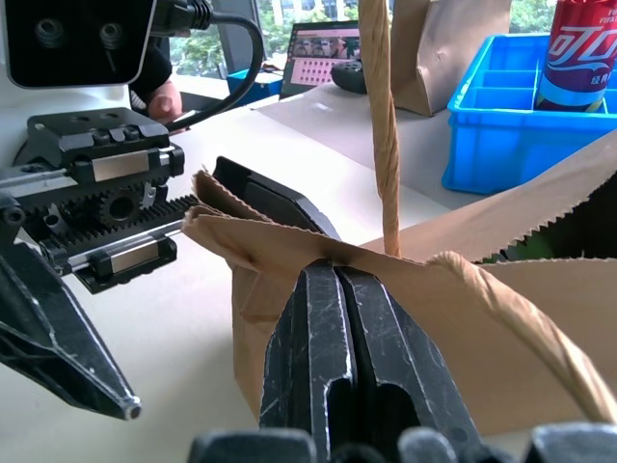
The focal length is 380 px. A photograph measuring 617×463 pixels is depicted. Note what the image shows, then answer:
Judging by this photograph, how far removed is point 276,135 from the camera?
1.907 feet

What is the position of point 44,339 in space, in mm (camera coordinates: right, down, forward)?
(-60, 25, 87)

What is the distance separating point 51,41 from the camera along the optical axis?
4.49 inches

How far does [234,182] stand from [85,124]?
5.7 cm

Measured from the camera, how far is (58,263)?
123mm

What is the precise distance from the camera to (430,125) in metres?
0.503

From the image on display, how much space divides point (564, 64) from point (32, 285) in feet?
1.341

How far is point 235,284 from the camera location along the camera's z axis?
0.134 meters

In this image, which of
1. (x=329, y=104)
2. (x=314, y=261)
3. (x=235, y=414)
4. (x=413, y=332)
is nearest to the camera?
(x=413, y=332)

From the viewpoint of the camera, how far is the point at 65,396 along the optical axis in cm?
9.1

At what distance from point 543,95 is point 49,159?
39.8 cm

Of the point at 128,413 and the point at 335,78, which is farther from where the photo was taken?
the point at 335,78

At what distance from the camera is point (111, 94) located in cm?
14.5

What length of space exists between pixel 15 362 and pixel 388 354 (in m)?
0.092

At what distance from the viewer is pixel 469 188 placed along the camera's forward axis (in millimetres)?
366

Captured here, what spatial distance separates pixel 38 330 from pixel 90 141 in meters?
0.066

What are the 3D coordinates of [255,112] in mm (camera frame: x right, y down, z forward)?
(-87, -216, 692)

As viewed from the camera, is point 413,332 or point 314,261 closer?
point 413,332

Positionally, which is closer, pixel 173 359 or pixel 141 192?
pixel 141 192

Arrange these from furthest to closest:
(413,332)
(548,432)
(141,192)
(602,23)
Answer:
(602,23)
(141,192)
(413,332)
(548,432)

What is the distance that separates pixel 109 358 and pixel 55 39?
0.097 metres

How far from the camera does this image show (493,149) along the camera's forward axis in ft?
1.102

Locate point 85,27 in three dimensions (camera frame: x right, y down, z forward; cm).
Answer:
(-6.8, -6.3, 11.7)
